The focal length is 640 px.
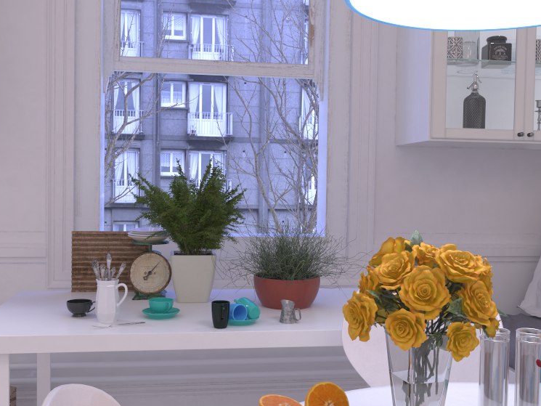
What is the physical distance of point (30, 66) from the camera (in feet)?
8.96

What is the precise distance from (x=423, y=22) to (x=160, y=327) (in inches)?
44.5

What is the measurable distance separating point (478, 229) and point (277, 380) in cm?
118

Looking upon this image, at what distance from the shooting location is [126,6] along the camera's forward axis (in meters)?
2.93

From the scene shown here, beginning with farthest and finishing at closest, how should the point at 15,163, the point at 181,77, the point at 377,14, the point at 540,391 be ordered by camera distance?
the point at 181,77, the point at 15,163, the point at 377,14, the point at 540,391

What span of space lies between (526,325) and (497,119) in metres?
0.85

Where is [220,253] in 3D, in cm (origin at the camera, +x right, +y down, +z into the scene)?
(-23, 23, 292)

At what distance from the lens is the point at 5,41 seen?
8.90ft

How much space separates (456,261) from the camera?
96cm

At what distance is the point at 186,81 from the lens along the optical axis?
613 centimetres

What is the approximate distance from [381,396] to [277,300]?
0.92m

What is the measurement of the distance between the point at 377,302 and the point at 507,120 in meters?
1.86

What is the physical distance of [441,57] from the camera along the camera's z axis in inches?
102

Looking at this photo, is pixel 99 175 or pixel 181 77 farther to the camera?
pixel 181 77

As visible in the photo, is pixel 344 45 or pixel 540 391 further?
pixel 344 45

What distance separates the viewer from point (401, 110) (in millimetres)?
2909

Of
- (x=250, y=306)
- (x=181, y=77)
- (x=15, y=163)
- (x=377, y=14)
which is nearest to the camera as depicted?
(x=377, y=14)

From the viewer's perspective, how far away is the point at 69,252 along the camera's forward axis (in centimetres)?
278

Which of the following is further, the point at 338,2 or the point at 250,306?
the point at 338,2

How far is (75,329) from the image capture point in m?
1.88

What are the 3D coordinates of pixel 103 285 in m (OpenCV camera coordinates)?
(-0.51, 0.25, 1.96)

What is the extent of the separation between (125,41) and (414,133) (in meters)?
1.36

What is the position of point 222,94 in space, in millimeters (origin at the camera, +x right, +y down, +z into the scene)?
(-461, -1040, 6189)
